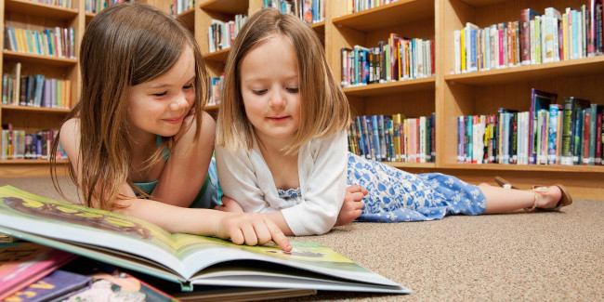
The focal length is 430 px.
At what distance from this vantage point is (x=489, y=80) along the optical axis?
6.88 feet

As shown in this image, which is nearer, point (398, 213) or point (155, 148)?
point (155, 148)

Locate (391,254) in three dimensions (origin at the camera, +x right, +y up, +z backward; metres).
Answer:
(0.15, -0.18, -0.74)

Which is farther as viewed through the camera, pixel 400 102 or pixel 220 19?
pixel 220 19

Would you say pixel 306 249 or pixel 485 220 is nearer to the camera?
pixel 306 249

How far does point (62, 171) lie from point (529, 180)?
351 cm

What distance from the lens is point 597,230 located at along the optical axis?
1.02 meters

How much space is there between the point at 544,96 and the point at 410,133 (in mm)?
642

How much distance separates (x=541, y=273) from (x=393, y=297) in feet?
0.89

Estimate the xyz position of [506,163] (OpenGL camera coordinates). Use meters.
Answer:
(0.94, -0.06, -1.96)

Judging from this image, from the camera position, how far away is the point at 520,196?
4.44ft

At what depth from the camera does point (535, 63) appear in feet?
6.09

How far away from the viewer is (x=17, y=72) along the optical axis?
3322 mm

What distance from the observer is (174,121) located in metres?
0.87

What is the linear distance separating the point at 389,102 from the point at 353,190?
1.72m

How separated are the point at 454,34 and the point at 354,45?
27.1 inches

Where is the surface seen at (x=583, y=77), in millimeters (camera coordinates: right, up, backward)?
(1285, 336, -1957)

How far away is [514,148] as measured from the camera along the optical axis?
195 centimetres

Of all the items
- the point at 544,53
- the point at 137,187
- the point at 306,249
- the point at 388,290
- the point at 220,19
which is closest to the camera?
the point at 388,290

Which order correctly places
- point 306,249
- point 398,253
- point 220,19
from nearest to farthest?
point 306,249 → point 398,253 → point 220,19

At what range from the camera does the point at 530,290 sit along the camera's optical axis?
530 millimetres

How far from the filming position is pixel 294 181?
39.6 inches

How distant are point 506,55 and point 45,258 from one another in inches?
79.5
